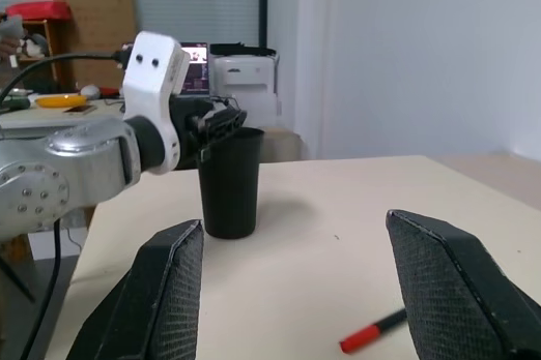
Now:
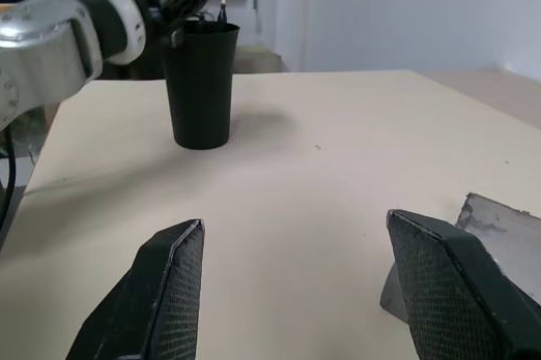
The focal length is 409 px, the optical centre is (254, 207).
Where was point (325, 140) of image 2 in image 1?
[345, 228]
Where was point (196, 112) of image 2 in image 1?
[225, 206]
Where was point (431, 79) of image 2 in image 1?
[444, 162]
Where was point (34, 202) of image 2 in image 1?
[79, 290]
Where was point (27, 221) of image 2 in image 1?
[73, 311]
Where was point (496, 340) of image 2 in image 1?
on the gripper
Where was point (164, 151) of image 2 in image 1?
hidden
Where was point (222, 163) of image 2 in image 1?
[249, 253]
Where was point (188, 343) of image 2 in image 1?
on the gripper
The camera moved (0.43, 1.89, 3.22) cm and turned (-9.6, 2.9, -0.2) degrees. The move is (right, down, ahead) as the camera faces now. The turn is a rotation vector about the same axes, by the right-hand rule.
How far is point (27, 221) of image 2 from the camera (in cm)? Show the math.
Same point in image 1: (73, 311)
Lens distortion: small
With the camera's turn undone = (73, 311) rotated by (9.6, -2.9, 0.2) degrees = (53, 241)
Shift in x = 53 - 27 = 26 px
Pixels from centre = 53 - 254 = -201 px
Depth = (focal length * move right - pixels from centre * move ahead) / shift = (409 * 0.43 - (-201) * 3.22) / 26 = (175.87 - (-647.22)) / 26 = 823.09 / 26 = 31.7 cm
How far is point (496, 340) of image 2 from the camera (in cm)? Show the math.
Same point in image 1: it moves with the camera, so can't triangulate
Depth by eye: about 5.9 cm
